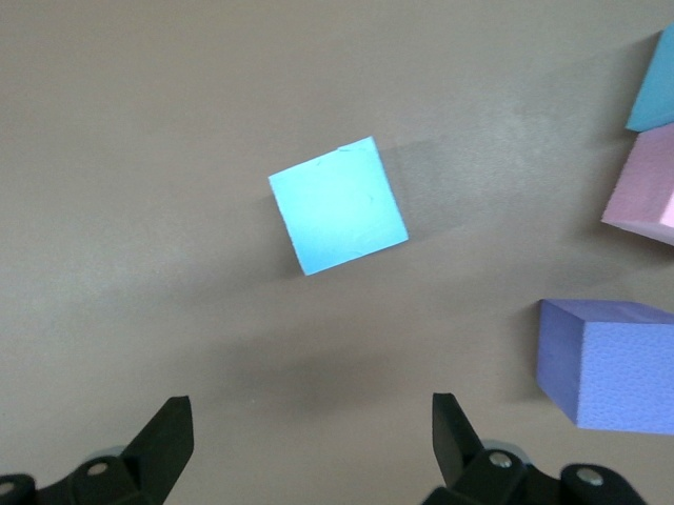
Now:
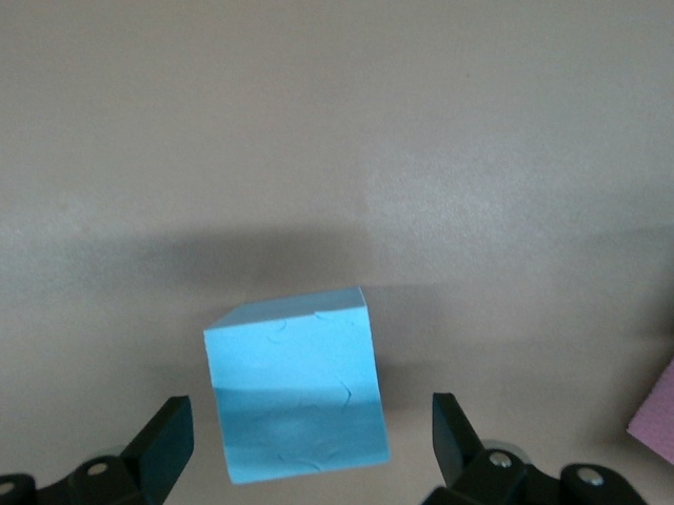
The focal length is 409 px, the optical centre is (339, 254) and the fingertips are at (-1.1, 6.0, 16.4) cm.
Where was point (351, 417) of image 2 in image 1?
[375, 213]
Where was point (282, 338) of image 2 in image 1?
[320, 169]
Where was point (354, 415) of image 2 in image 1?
[377, 211]
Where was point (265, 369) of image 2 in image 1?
[313, 194]
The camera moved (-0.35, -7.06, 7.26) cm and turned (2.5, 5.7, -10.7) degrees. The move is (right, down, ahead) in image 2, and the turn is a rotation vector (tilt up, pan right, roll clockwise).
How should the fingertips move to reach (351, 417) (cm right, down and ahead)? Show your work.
In image 1: (375, 213)
Lens distortion: small
With the camera's turn undone = (375, 213) rotated by (-2.5, -5.7, 10.7) degrees = (340, 235)
Disparity in y = 235 - 417 = -182 px
Pixels from centre = 235 - 254 = -19 px
Depth = (focal length * move down - pixels from centre * move ahead) / disparity = (409 * (-7.06) - (-19) * 7.26) / (-182) = (-2887.54 - (-137.94)) / (-182) = -2749.6 / (-182) = 15.1 cm
Right of the camera = (x - centre x) * depth / focal length = (351 - 339) * 15.1 / 409 = 0.4 cm
Down from the camera = (y - centre y) * depth / focal length = (417 - 254) * 15.1 / 409 = 6.0 cm
Offset = (right, down, depth) - fingertips = (0.4, 6.0, 15.1) - (-1.1, 6.0, 16.4) = (1.5, 0.0, -1.3) cm
Between the fingers? yes
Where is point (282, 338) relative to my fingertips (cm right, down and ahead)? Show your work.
In image 1: (320, 169)
Lens distortion: small
With the camera's turn undone = (320, 169) rotated by (-2.5, -5.7, 10.7) degrees = (294, 181)
Disparity in y = 181 - 338 = -157 px
Pixels from centre = 181 - 254 = -73 px
Depth = (focal length * move down - pixels from centre * move ahead) / disparity = (409 * (-7.06) - (-73) * 7.26) / (-157) = (-2887.54 - (-529.98)) / (-157) = -2357.56 / (-157) = 15.0 cm
Right of the camera = (x - centre x) * depth / focal length = (282 - 339) * 15.0 / 409 = -2.1 cm
Down from the camera = (y - centre y) * depth / focal length = (338 - 254) * 15.0 / 409 = 3.1 cm
Offset = (right, down, depth) - fingertips = (-2.1, 3.1, 15.0) - (-1.1, 6.0, 16.4) = (-1.0, -2.9, -1.4) cm
Between the fingers? no
